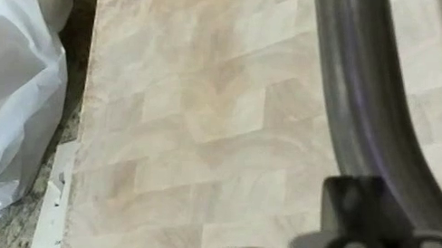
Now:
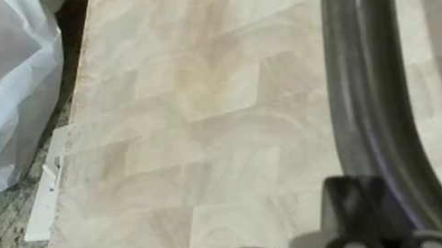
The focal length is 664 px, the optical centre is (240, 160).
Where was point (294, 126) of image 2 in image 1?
[300, 150]
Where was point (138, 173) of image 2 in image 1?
[147, 191]
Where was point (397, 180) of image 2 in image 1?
on the gripper
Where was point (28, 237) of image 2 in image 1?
out of view
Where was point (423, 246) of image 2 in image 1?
on the gripper
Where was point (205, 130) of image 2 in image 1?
[213, 152]
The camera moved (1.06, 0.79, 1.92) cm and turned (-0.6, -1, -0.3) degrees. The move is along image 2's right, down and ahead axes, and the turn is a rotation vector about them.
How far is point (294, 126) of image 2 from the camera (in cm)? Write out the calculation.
In image 1: (300, 150)
Lens distortion: small
Without the rotation = (300, 150) rotated by (0.6, 1, 0.3) degrees = (312, 143)
Shift in x = 312 - 294 = 18 px
Pixels from centre = 312 - 240 = 72 px
Depth = (focal length * move right - pixels from centre * move ahead) / shift = (664 * 1.06 - 72 * 1.92) / 18 = (703.84 - 138.24) / 18 = 565.6 / 18 = 31.4 cm
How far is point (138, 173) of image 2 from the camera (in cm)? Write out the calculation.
In image 1: (147, 191)
Lens distortion: small
Without the rotation = (147, 191) rotated by (0.6, 1, 0.3) degrees = (159, 184)
Shift in x = 159 - 138 = 21 px
Pixels from centre = 159 - 240 = -81 px
Depth = (focal length * move right - pixels from centre * move ahead) / shift = (664 * 1.06 - (-81) * 1.92) / 21 = (703.84 - (-155.52)) / 21 = 859.36 / 21 = 40.9 cm
